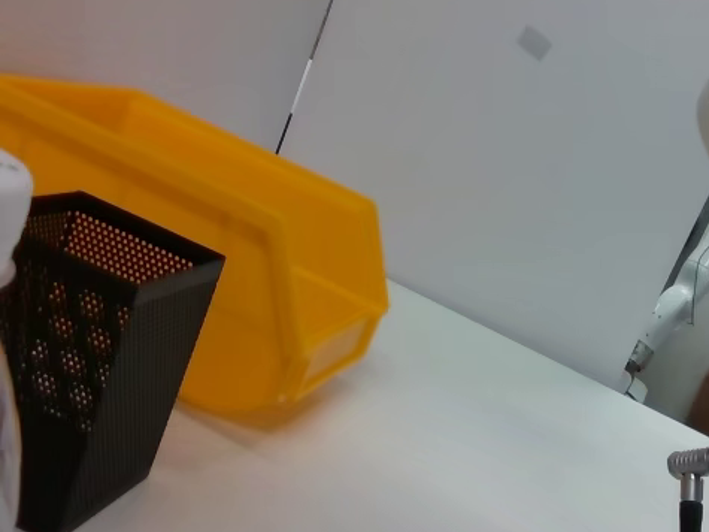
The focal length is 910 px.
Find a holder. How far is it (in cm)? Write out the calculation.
Pixel: (81, 356)
Edge pixels: (22, 529), (134, 215)
Size in the image = sqrt((134 - 22)^2 + (529 - 215)^2) = 333 px
Real size: about 13.1 cm
Distance = focal length * real size / size in the image = 910 * 13.1 / 333 = 35.8 cm
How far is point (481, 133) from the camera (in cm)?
86.3
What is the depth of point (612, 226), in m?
0.845
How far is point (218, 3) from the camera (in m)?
0.713
